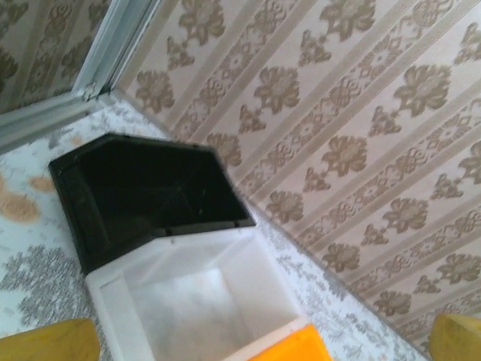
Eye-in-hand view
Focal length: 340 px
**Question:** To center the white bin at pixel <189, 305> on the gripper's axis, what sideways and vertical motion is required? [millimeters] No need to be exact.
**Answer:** 77 mm to the left; 181 mm down.

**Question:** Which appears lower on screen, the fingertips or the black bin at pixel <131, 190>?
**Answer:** The fingertips.

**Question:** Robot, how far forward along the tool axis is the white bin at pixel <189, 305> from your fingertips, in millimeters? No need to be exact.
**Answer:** Roughly 212 mm.

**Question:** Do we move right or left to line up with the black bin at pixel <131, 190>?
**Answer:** Left.

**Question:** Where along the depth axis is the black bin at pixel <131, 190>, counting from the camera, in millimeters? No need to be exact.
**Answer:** Roughly 402 mm.

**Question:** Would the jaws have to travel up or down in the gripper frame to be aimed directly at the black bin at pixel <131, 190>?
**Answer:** Down.

